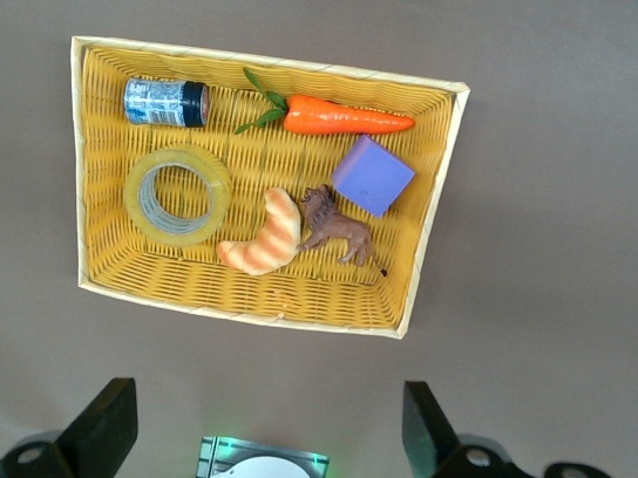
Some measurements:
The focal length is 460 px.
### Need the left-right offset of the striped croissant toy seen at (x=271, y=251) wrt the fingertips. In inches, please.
Left 0.9 in

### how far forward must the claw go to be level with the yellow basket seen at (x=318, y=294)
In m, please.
Around 0.392 m

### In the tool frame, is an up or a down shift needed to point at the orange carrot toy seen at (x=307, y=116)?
Up

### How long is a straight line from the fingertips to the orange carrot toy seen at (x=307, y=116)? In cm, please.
Around 36.2 cm

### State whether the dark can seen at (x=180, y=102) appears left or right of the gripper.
Left

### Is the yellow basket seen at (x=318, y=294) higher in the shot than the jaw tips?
Yes

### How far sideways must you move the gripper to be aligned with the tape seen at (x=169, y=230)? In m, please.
Left 0.139 m

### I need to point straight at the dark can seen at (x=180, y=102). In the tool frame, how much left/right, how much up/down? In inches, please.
Left 4.4 in and up 5.9 in

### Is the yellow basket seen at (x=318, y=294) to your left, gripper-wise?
No

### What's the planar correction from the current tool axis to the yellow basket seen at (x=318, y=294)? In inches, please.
Right 1.3 in and down 2.8 in

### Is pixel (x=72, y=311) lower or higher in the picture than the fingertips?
Higher

